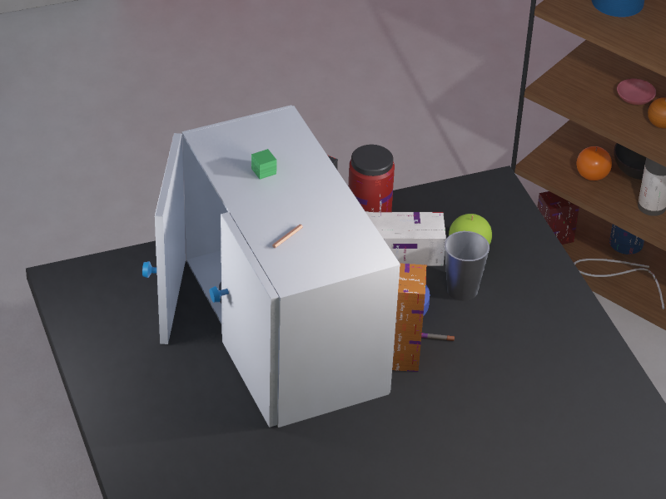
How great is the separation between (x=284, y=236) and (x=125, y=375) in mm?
405

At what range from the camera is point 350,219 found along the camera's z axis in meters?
3.112

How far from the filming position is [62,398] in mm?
4245

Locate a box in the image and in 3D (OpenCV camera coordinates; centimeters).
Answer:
[409, 317], at (12.7, 11.3, 318.8)

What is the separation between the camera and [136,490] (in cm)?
306.1

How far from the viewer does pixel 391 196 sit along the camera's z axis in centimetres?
352.5

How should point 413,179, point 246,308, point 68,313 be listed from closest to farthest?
point 246,308 < point 68,313 < point 413,179

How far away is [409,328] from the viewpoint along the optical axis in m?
3.206

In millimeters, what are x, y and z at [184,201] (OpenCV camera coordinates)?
(-261, -84, 3367)

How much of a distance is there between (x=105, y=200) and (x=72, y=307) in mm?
1399

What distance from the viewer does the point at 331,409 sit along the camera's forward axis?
3197 mm

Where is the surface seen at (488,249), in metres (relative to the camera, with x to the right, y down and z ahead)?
(0.272, 0.001, 3.351)

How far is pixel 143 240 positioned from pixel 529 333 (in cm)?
152.6

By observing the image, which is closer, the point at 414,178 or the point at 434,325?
the point at 434,325

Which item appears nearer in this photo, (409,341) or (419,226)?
(409,341)

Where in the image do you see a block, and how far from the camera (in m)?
(264, 164), 3.161 m

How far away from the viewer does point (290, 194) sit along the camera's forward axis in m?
3.153

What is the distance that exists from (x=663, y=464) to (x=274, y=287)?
71.3cm

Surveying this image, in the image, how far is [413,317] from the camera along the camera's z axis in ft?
10.456
